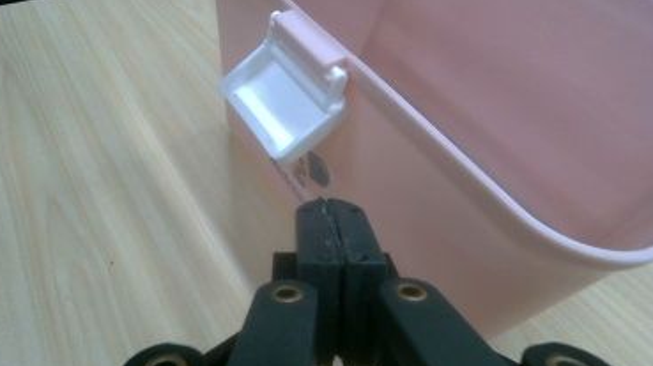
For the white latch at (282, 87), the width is 0.041 meters.
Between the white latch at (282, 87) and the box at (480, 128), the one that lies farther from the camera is the box.
